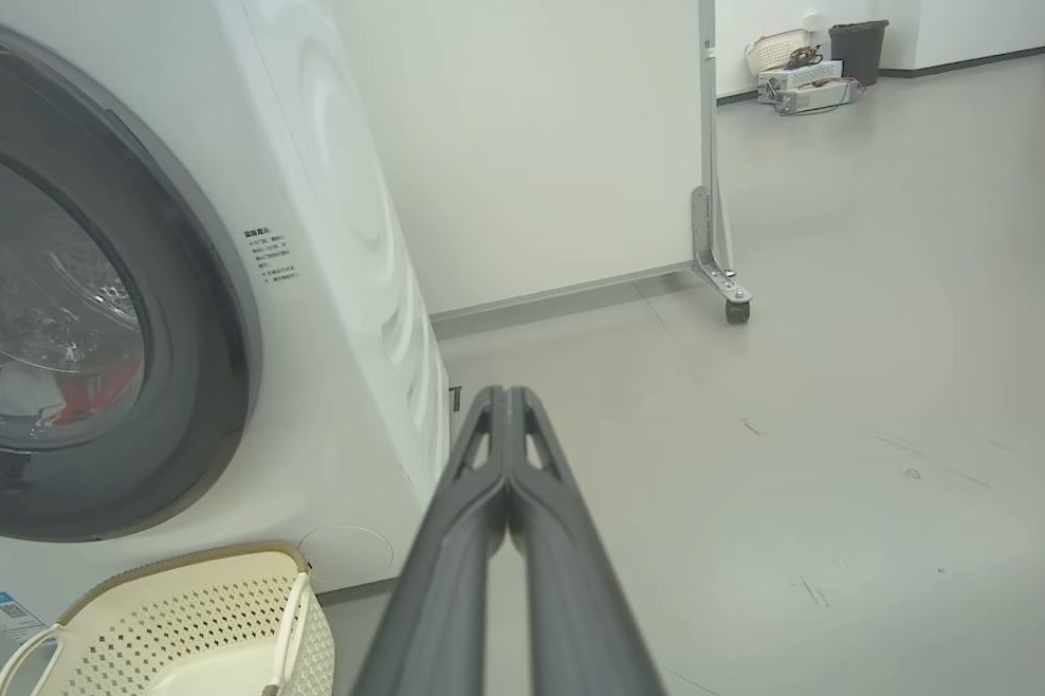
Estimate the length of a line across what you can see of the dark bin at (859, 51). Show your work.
Real size: about 27.3 cm
Edges: (857, 22), (863, 85)
Size in pixels = sqrt((863 - 857)^2 + (85 - 22)^2) = 63 px
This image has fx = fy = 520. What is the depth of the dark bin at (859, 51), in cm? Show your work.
Depth = focal length * real size / size in pixels = 520 * 27.3 / 63 = 225.3 cm
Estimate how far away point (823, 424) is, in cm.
74.8
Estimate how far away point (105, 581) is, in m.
0.585
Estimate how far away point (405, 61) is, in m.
0.841
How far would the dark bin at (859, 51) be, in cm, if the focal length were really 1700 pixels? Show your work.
Depth = focal length * real size / size in pixels = 1700 * 27.3 / 63 = 736.7 cm
